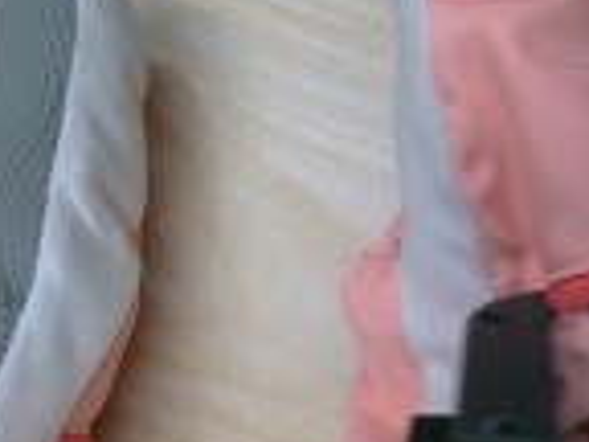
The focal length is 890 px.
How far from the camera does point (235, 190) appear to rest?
164mm

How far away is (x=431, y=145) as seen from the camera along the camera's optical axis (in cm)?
10.2

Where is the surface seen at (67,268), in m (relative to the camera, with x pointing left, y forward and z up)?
(0.032, 0.141, -0.007)

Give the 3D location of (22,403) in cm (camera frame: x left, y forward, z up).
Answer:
(3.6, 13.2, -2.5)

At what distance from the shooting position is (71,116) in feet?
0.496

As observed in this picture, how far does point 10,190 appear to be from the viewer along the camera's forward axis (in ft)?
0.482

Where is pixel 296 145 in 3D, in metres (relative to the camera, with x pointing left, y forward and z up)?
(-0.001, 0.164, 0.013)

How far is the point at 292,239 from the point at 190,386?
0.096ft

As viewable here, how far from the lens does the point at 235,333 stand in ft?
0.499

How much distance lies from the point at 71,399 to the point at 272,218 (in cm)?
4.4

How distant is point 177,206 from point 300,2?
0.150 ft

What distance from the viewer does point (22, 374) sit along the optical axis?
134 millimetres

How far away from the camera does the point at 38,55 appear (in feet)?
0.517

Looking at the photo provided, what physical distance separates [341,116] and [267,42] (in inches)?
0.92

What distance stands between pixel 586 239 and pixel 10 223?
0.290ft

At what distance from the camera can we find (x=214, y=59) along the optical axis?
17.9 cm

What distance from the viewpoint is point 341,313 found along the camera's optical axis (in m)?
0.146

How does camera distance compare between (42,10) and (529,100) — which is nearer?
(529,100)

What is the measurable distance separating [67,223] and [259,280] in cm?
3.1
